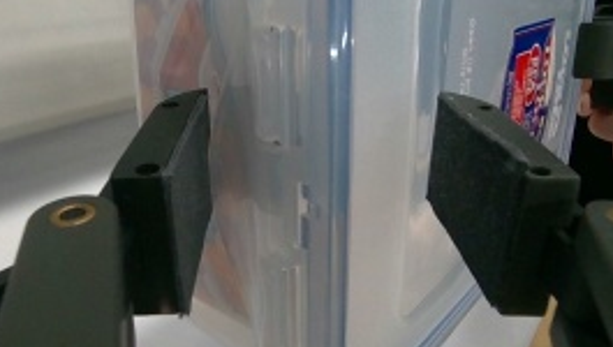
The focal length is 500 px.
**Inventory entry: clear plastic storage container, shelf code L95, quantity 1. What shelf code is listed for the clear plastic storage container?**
Shelf code L95

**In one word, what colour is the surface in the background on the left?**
White

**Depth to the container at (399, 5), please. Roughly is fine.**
Somewhere near 11 cm.

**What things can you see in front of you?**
I can see a clear plastic container with a red and blue label, my two dark gripper fingers, and part of a person's hand at the right edge.

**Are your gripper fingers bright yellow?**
No, my gripper fingers are dark grey or black.

